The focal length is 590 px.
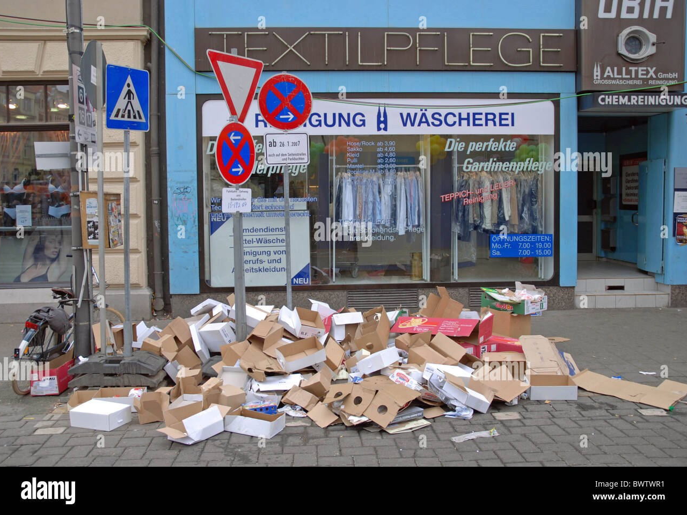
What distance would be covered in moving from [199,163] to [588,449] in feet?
22.1

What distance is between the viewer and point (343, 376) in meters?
5.93

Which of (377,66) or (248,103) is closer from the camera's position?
(248,103)

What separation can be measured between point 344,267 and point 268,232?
1.35 metres

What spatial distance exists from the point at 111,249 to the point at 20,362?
138 inches

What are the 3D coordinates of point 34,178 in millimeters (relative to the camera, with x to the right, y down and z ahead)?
(-4870, -1246, 9222)

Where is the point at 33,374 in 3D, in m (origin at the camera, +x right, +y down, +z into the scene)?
(-3.00, 1.13, 5.67)

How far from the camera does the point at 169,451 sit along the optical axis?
441cm

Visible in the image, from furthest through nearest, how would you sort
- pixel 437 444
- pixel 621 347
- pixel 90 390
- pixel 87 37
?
pixel 87 37 → pixel 621 347 → pixel 90 390 → pixel 437 444

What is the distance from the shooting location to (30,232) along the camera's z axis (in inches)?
365

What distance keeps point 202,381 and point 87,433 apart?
139 cm

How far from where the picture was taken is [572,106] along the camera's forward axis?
9183 millimetres

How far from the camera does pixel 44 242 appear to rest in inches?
366

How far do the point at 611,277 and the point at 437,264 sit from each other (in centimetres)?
299

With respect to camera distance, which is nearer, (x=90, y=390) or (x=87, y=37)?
(x=90, y=390)

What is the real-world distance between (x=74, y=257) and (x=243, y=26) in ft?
15.2

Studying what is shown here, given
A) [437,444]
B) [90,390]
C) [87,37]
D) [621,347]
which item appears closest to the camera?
[437,444]

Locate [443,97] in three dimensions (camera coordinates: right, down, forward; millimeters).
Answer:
(1542, -2473, 9080)

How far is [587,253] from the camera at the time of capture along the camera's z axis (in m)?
12.4

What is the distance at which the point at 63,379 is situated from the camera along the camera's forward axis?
5822mm

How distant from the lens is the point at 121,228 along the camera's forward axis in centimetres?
624

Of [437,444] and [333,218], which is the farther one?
[333,218]

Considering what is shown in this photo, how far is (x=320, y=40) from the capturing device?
8828mm
